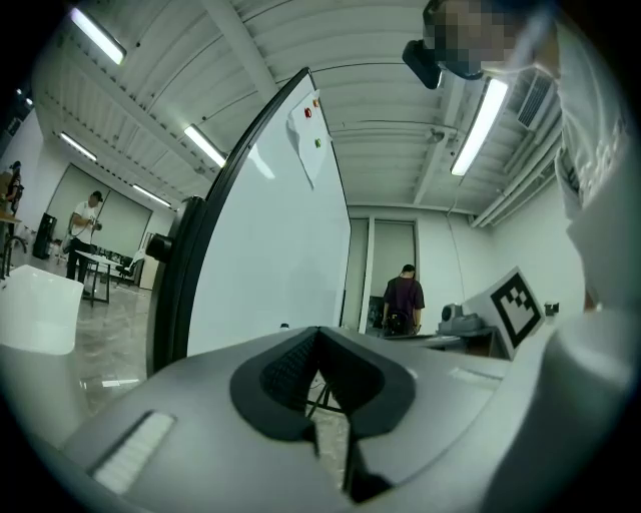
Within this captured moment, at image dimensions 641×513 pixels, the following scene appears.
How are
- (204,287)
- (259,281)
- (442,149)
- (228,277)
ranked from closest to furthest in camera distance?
(204,287)
(228,277)
(259,281)
(442,149)

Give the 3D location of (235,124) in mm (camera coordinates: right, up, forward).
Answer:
(-1012, 1586, 1332)

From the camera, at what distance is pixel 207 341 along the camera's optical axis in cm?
13.6

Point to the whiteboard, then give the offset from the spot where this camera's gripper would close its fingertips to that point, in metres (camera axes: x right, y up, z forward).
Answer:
[270,250], offset (-0.092, 0.063, 0.142)

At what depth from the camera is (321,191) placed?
1.549 ft

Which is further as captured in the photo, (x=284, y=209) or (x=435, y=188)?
(x=435, y=188)

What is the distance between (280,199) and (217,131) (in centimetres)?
226.2

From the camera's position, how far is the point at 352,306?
84.11 inches

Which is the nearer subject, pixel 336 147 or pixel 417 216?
pixel 336 147

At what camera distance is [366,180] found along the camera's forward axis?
203.5cm

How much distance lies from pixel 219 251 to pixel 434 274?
249.3 centimetres

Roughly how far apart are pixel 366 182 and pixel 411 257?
4.412 feet

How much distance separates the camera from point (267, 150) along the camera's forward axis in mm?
212

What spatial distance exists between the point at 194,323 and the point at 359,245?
2406mm

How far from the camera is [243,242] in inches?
7.54

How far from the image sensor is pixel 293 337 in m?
0.089

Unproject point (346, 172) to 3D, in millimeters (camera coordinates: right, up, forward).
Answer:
(367, 1181, 1958)

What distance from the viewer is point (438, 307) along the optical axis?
68.56 inches
